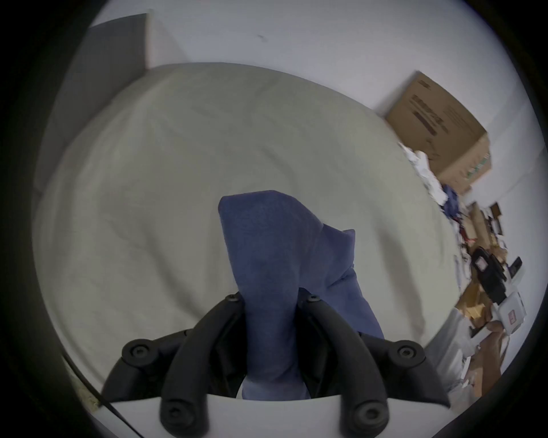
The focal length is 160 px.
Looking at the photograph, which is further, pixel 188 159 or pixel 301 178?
pixel 301 178

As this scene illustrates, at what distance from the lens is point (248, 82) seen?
0.427m

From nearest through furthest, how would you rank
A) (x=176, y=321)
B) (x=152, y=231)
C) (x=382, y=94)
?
(x=176, y=321) < (x=152, y=231) < (x=382, y=94)

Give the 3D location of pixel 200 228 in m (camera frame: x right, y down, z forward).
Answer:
(-0.097, 0.012, 0.198)

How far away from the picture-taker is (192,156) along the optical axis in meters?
0.238

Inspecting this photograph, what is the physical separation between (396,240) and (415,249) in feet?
0.331

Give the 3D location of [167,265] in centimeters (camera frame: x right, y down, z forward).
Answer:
(-13.2, 5.7, 16.6)

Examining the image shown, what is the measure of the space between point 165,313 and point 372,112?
4.050ft

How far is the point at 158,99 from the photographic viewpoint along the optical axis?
285mm

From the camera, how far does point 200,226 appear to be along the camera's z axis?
199mm

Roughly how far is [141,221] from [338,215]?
0.312 metres

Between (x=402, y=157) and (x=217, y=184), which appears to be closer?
(x=217, y=184)

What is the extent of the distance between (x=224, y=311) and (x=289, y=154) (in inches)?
11.50

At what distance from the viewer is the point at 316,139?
1.178 ft

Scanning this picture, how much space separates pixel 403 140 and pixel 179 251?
1196 millimetres

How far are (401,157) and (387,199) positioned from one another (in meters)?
0.420

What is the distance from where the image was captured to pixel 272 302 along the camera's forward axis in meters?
0.091

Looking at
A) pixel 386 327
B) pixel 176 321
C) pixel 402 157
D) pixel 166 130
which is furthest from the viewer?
pixel 402 157

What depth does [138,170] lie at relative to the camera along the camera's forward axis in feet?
0.652

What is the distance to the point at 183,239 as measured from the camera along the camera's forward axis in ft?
0.607

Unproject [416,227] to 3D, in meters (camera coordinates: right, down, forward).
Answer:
(0.421, 0.022, 0.357)

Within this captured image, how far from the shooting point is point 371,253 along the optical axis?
261 millimetres

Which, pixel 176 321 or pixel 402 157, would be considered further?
pixel 402 157
